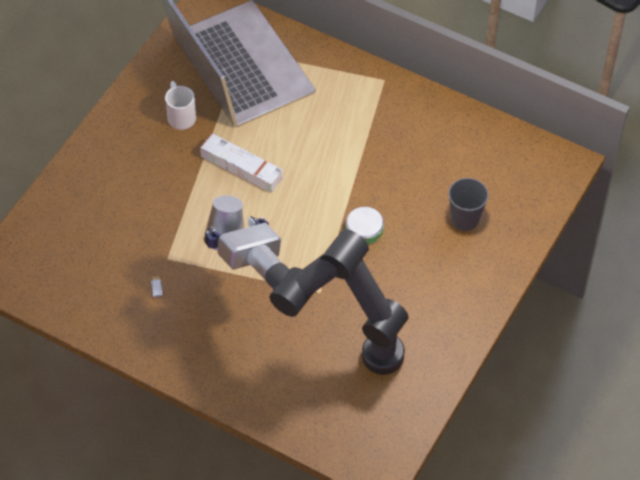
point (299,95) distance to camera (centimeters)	436
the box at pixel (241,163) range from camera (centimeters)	422
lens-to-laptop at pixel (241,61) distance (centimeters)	442
